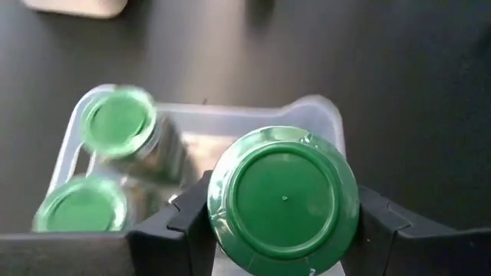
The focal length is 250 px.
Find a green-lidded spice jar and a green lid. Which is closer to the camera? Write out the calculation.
Green-lidded spice jar: at (284, 202), depth ≈ 7.2 cm
Green lid: at (84, 207), depth ≈ 14.3 cm
Compare the depths: 7.2 < 14.3
Answer: green-lidded spice jar
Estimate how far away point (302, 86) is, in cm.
28.9
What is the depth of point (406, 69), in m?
0.305
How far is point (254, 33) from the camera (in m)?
0.309
